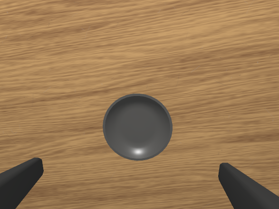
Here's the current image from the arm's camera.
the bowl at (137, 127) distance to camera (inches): 8.6
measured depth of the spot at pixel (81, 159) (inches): 9.3
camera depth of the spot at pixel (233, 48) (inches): 7.9
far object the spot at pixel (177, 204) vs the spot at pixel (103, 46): spot at pixel (177, 204)
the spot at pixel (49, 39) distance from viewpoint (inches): 8.3
